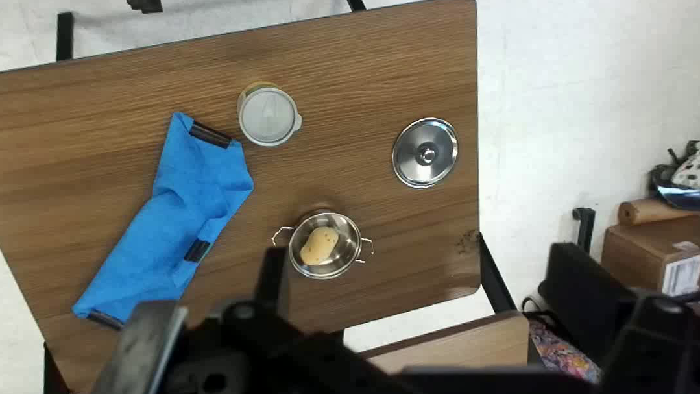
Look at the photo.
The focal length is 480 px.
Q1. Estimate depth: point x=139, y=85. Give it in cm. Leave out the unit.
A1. 54.4

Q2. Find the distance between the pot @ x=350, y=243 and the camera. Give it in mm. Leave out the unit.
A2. 673

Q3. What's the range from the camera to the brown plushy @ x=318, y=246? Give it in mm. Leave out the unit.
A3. 649

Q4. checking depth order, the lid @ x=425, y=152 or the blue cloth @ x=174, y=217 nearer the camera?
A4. blue cloth

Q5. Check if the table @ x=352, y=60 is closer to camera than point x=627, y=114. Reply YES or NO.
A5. YES

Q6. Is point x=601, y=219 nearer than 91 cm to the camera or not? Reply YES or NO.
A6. NO

